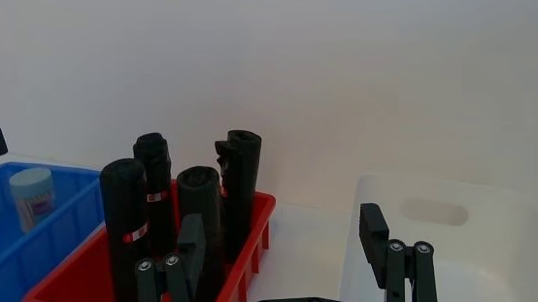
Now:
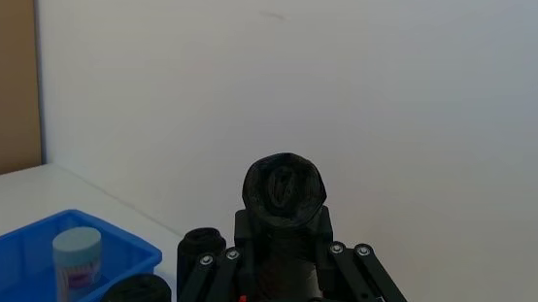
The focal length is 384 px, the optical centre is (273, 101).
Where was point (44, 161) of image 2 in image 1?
out of view
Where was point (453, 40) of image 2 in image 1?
out of view
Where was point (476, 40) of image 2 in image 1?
out of view
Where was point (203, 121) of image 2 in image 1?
[114, 69]
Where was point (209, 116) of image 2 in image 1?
[119, 63]
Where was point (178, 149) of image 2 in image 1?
[93, 97]
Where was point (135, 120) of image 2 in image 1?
[43, 80]
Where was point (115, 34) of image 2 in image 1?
[3, 2]
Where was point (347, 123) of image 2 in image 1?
[233, 50]
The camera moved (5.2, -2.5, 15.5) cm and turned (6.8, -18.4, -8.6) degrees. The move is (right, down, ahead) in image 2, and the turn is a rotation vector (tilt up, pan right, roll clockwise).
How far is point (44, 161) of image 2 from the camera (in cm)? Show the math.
Match in image 1: out of view, so can't triangulate
Depth ≈ 83.7 cm
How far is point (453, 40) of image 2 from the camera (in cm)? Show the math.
Match in image 1: out of view, so can't triangulate
Depth ≈ 34.1 cm
